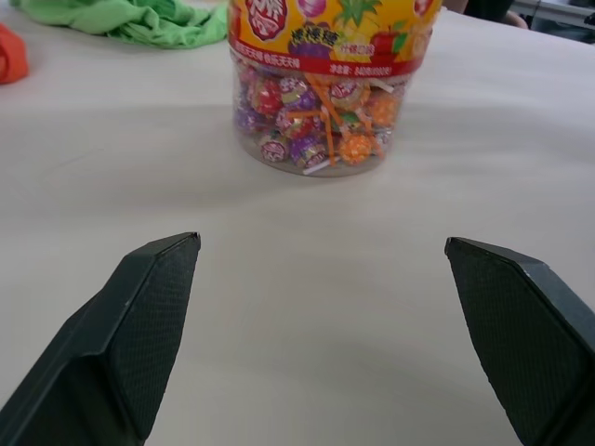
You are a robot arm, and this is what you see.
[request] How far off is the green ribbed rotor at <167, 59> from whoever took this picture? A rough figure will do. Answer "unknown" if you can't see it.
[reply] unknown
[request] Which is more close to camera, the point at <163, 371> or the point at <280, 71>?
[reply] The point at <163, 371>
